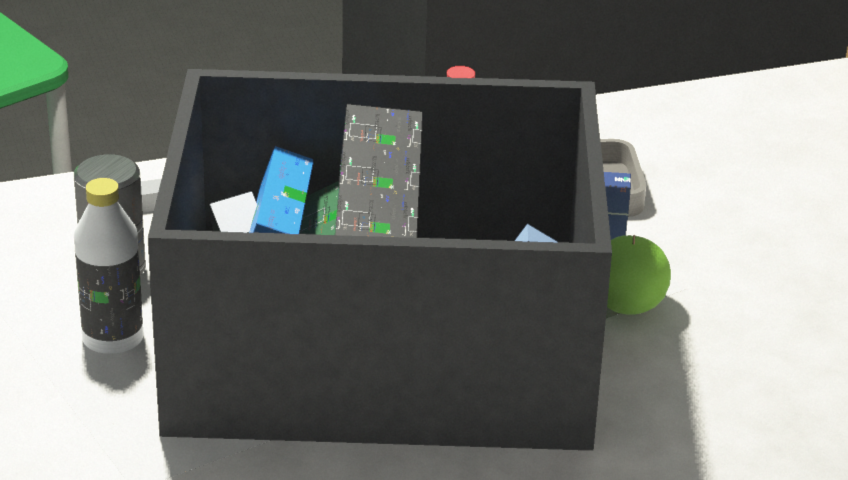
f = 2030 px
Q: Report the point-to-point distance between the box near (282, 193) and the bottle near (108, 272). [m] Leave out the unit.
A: 0.18
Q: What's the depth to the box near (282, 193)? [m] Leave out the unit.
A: 1.93
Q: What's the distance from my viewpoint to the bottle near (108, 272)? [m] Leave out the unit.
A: 1.92
